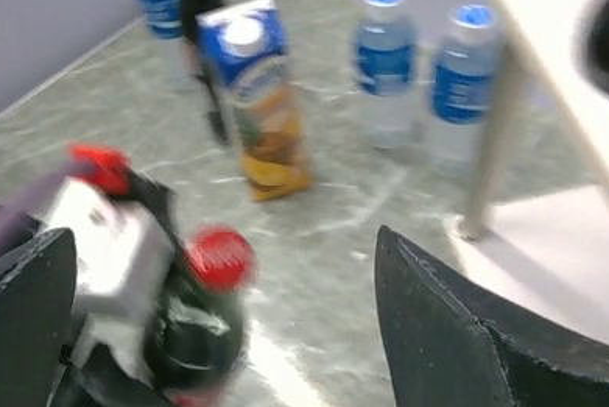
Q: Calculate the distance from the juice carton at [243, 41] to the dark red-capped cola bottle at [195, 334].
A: They're about 0.291 m apart.
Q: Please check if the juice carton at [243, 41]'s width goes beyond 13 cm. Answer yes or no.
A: No.
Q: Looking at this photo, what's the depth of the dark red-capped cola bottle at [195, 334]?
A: Somewhere near 0.310 m.
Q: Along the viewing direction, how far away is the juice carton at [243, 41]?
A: Roughly 0.527 m from the viewpoint.
